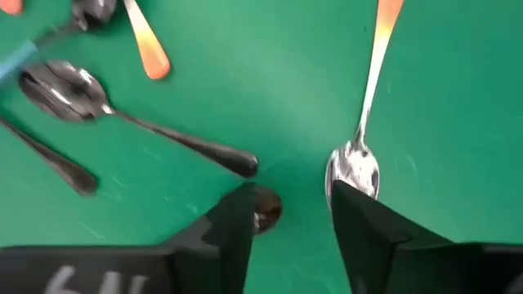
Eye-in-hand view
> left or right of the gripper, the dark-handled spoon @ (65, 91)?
With the gripper as reference, the dark-handled spoon @ (65, 91) sits to the left.
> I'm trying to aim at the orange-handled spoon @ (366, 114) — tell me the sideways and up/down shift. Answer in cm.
In its own frame, the gripper should go toward the orange-handled spoon @ (366, 114) by 5.8 cm to the right and 1.4 cm up.
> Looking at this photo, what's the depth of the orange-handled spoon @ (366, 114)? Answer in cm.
Looking through the camera, the orange-handled spoon @ (366, 114) is about 17.9 cm away.
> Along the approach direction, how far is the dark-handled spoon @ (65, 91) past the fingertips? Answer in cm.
The gripper's remaining advance to be level with the dark-handled spoon @ (65, 91) is 8.3 cm.
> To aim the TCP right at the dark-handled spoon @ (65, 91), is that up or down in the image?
In this camera frame, the fingers aim at the dark-handled spoon @ (65, 91) once they move up.
